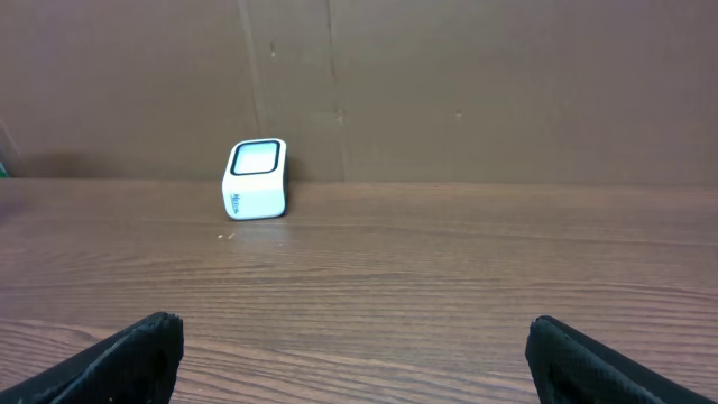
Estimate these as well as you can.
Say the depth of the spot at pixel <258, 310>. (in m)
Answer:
roughly 0.371m
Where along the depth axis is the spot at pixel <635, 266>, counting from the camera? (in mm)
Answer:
roughly 390mm
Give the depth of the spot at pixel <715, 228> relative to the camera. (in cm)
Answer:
roughly 44.4cm
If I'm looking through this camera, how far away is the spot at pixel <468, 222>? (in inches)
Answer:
roughly 19.6in
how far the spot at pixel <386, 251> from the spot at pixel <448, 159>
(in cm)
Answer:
roughly 23.4cm
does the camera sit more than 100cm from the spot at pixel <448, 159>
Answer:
no
